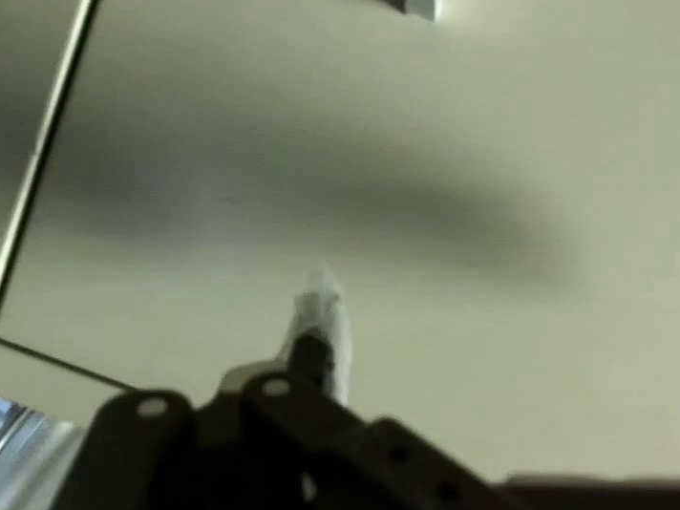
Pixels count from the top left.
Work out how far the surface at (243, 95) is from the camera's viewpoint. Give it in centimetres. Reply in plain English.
The distance from the camera to the surface at (243, 95) is 20.2 cm.
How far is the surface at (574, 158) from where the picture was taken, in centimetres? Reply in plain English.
The camera is separated from the surface at (574, 158) by 18.7 cm.
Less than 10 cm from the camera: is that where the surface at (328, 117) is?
No.
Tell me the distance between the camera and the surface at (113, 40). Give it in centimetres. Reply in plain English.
In camera coordinates, the surface at (113, 40) has a depth of 20.8 cm.
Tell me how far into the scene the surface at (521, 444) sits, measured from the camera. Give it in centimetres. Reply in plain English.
From the lens, the surface at (521, 444) is about 18.9 cm away.
